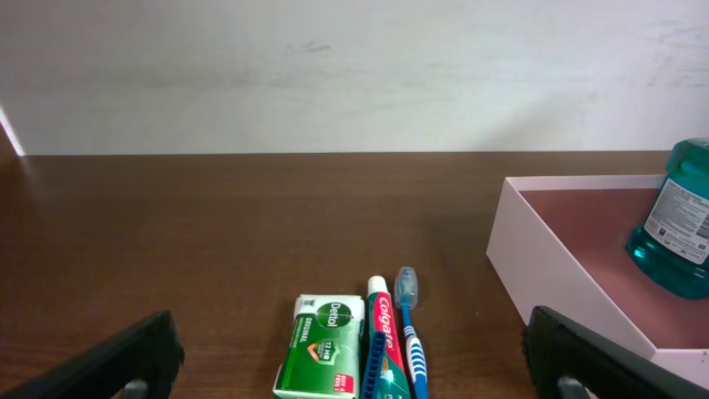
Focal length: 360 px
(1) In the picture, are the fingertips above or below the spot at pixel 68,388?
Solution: above
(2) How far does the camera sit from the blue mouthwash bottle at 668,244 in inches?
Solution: 12.9 in
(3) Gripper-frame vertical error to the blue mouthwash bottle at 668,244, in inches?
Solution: down 4.3 in
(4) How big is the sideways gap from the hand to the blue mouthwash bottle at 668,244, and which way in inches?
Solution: right 11.4 in
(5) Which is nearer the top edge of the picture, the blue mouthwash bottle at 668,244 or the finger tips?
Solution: the blue mouthwash bottle at 668,244
